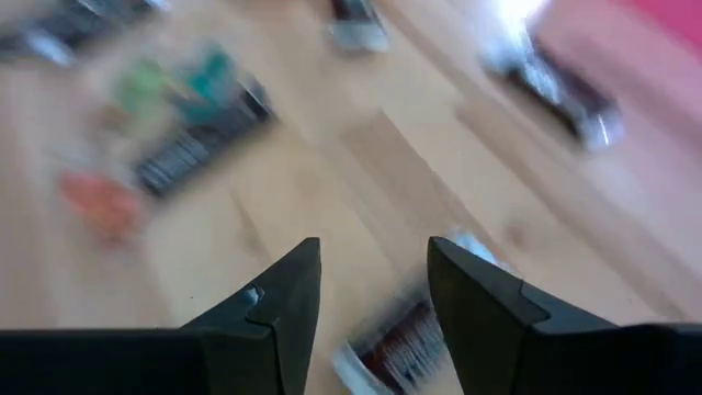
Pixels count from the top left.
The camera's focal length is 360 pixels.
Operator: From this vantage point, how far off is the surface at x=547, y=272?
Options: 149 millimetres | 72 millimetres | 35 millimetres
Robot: 149 millimetres
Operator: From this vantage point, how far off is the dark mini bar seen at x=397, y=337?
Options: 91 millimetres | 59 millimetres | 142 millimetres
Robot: 142 millimetres
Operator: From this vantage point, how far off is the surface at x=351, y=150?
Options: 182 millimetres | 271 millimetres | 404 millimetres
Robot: 182 millimetres
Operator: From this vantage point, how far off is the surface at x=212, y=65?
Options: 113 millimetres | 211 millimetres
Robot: 211 millimetres
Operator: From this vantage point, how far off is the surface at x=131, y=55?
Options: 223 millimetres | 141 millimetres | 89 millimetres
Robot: 223 millimetres
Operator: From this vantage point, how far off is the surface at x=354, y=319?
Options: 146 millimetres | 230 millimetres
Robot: 146 millimetres
